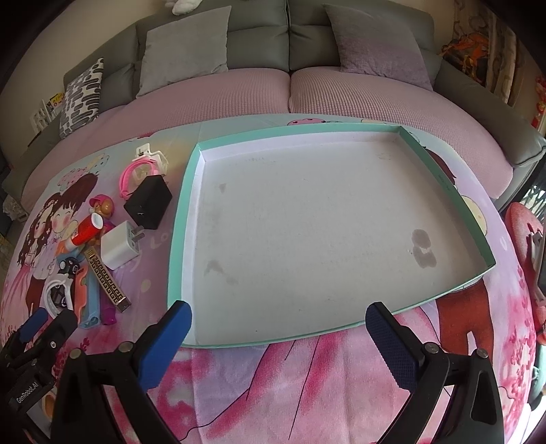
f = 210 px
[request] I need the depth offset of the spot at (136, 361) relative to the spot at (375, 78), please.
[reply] approx. -42.4 cm
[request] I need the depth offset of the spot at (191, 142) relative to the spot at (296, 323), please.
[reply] approx. 14.0 cm
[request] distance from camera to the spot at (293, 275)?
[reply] approx. 16.7 cm
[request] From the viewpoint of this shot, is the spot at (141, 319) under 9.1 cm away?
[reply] no
